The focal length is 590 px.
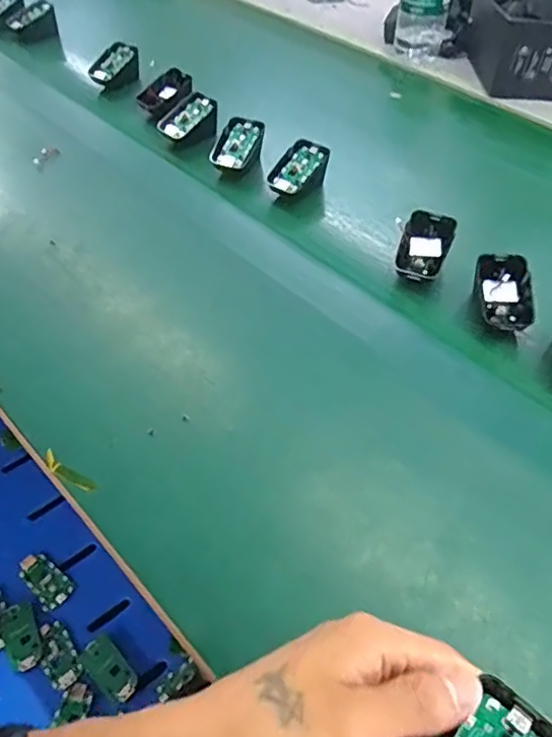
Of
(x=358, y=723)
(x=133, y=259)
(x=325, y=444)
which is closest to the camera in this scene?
(x=358, y=723)

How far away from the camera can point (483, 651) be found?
338 millimetres

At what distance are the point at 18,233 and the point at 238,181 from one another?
0.24 meters

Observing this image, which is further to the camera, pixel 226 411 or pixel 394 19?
pixel 394 19

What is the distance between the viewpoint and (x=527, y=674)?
0.33 m

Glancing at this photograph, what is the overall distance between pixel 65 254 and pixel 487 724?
50.0cm

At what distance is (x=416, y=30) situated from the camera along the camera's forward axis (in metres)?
0.83

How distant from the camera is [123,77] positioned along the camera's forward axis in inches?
31.50

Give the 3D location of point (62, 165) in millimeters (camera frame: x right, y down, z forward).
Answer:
(-242, -229, 665)

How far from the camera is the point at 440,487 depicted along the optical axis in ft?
1.34

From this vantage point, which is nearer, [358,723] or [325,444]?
[358,723]

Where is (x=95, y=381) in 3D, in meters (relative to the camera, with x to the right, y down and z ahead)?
(-0.140, 0.010, 0.456)

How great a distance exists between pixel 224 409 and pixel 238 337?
74 mm

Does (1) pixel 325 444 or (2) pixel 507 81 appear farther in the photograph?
(2) pixel 507 81

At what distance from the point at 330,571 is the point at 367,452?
91 mm

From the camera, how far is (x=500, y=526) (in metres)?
0.38

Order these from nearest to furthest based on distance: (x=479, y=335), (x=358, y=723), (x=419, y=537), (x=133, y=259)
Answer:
(x=358, y=723), (x=419, y=537), (x=479, y=335), (x=133, y=259)

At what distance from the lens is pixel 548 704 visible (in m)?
0.32

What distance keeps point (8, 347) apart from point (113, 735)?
340 mm

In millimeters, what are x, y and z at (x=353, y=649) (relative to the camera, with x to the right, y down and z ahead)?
(33, 117, 246)

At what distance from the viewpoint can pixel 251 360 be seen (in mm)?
477

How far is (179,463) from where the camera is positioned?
42.5 cm

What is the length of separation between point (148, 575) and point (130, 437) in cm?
10.2
